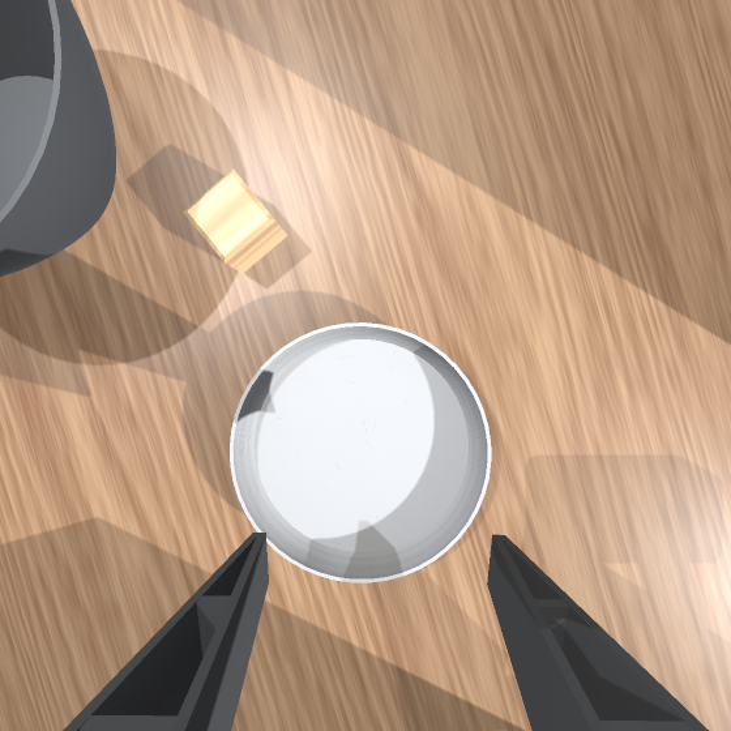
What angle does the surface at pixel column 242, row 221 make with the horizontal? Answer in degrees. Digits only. 0
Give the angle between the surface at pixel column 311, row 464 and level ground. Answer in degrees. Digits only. 0
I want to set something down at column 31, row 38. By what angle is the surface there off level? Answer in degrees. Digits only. 61
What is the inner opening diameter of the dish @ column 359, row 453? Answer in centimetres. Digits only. 8.2
